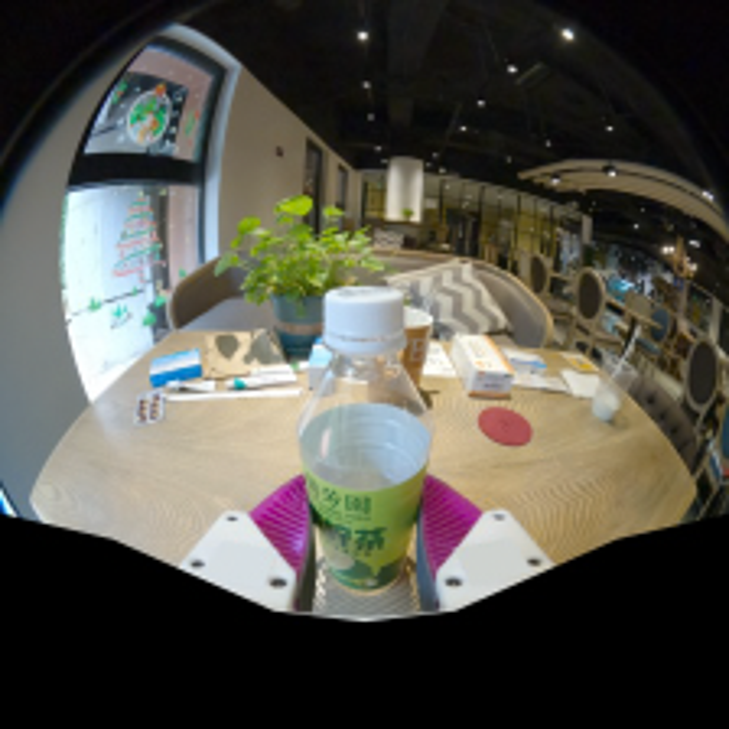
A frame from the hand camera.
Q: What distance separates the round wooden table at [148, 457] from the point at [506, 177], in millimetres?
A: 6474 millimetres.
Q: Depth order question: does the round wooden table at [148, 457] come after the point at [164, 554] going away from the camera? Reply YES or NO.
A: YES.
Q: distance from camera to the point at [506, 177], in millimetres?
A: 4338 millimetres.
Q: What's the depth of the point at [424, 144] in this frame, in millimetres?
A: 3978 millimetres.
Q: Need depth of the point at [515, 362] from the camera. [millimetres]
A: 536 millimetres.
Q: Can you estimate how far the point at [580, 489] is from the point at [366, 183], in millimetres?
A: 6483 millimetres.
